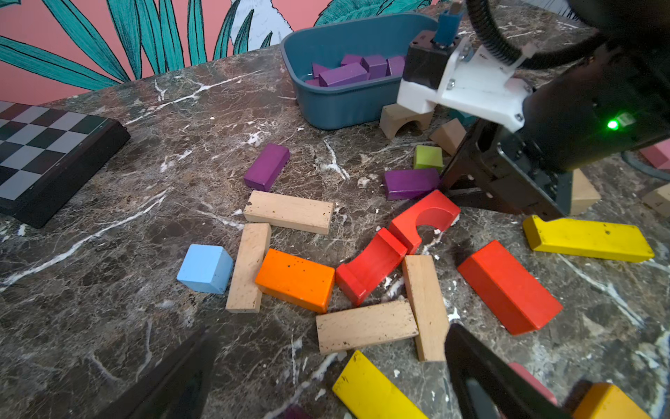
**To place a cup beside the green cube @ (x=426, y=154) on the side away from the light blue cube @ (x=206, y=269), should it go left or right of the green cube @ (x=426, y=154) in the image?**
right

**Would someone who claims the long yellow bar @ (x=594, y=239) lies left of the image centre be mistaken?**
yes

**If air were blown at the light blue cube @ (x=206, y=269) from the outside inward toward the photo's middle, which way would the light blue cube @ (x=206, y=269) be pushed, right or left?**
right

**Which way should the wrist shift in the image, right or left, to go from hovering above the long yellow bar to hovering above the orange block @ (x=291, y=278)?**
left

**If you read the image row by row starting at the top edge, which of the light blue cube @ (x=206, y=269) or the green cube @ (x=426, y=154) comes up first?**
the green cube

